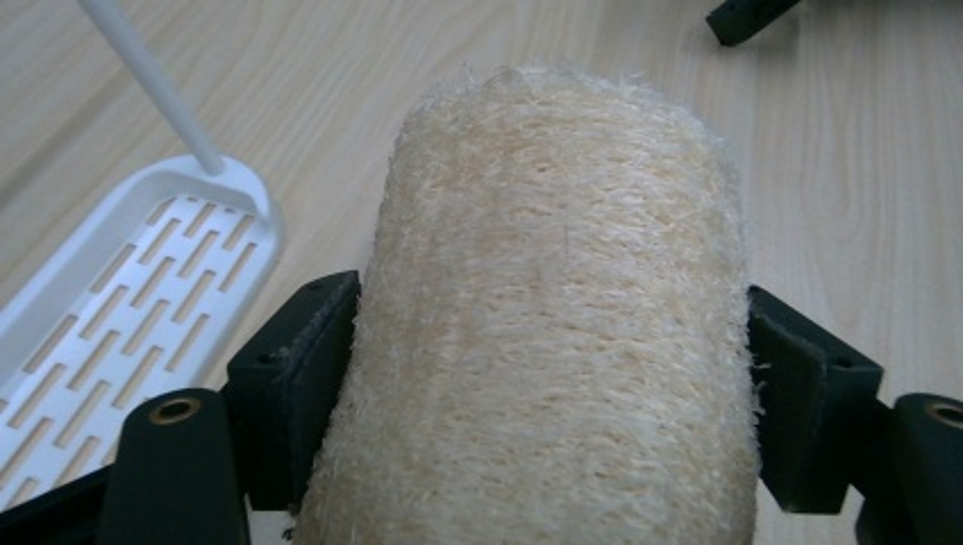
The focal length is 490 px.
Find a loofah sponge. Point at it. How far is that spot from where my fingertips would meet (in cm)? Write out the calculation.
Where the fingertips would meet: pixel (523, 305), depth: about 11.4 cm
Loofah sponge: pixel (557, 330), depth: about 6.1 cm
Forward = object depth - fingertip depth = 6.1 - 11.4 = -5.3 cm
Right of the fingertips: about 0.0 cm
Down from the fingertips: about 0.0 cm
Distance = sqrt(forward^2 + right^2 + down^2) = sqrt((-5.3)^2 + 0.0^2 + 0.0^2) = 5.3 cm
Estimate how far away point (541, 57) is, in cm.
24.5
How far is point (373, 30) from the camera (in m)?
0.253
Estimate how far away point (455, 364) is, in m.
0.062
